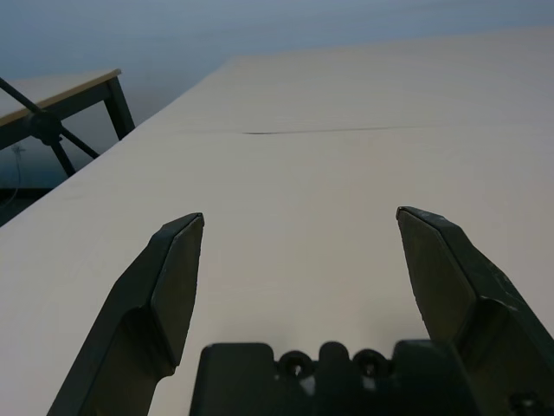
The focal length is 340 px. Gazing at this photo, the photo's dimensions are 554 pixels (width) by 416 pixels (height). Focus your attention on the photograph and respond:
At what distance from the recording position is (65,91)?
84.3 cm

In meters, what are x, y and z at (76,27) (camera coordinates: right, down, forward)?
(-0.714, -0.651, 1.208)

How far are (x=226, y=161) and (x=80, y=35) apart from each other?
1.228 m

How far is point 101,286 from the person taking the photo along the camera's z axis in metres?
0.217

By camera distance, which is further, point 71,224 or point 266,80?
point 266,80

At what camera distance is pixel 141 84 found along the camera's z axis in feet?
4.205

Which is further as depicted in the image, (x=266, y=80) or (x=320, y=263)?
(x=266, y=80)

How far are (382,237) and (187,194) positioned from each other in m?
0.175

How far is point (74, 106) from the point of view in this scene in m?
0.869

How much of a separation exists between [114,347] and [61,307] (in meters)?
0.170

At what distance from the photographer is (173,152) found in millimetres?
406

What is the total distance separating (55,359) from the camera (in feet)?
0.569

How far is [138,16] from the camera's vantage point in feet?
3.699

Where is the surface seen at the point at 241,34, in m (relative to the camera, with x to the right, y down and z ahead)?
(-0.110, -0.543, 1.051)

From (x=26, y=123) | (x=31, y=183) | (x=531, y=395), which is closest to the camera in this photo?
(x=531, y=395)

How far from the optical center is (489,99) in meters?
0.436

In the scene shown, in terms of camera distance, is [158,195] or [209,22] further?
[209,22]

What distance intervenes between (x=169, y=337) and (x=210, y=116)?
0.461 metres

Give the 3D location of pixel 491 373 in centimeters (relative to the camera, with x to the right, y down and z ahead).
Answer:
(4.7, 3.6, 7.5)

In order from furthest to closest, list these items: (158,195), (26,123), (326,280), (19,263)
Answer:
(26,123), (158,195), (19,263), (326,280)

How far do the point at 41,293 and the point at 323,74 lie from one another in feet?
1.910

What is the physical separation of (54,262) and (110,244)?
39 millimetres

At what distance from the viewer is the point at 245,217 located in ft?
0.882
